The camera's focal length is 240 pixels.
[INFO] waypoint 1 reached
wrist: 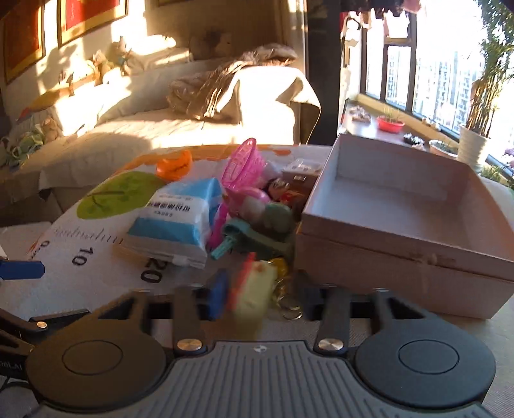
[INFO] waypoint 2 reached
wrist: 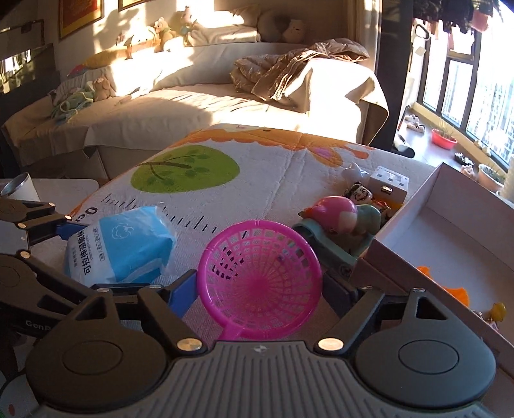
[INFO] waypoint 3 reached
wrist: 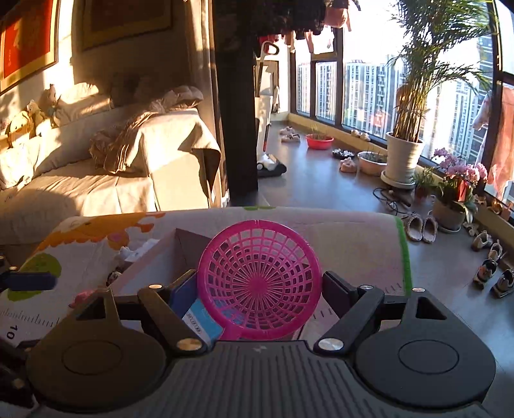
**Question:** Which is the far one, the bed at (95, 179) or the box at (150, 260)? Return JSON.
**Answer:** {"value": "bed"}

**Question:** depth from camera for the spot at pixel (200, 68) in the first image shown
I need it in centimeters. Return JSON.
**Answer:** {"value_cm": 122.8}

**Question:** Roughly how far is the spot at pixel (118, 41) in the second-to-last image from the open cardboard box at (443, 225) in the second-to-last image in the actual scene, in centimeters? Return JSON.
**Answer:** {"value_cm": 234.7}

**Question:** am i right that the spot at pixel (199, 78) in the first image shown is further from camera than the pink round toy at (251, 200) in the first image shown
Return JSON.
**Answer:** {"value": true}

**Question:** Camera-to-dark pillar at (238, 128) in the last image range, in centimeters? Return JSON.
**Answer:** {"value_cm": 141.5}

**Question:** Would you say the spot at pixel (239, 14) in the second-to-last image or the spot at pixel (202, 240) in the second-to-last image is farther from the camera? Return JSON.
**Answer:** {"value": "spot at pixel (239, 14) in the second-to-last image"}

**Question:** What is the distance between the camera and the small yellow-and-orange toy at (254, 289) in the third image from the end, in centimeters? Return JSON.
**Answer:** {"value_cm": 13.6}

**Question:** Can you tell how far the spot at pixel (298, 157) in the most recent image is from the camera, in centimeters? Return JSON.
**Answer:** {"value_cm": 241.1}

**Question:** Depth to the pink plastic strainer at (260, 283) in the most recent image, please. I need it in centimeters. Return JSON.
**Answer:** {"value_cm": 12.8}

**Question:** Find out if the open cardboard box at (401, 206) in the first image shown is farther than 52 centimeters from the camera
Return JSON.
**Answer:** {"value": false}

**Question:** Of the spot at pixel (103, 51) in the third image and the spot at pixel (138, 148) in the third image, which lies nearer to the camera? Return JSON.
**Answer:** {"value": "spot at pixel (138, 148) in the third image"}

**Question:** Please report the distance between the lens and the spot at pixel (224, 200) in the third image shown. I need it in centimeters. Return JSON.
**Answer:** {"value_cm": 142.7}

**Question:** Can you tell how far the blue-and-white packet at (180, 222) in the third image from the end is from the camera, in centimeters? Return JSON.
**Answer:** {"value_cm": 19.4}

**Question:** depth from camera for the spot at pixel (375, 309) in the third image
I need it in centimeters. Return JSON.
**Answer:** {"value_cm": 7.2}

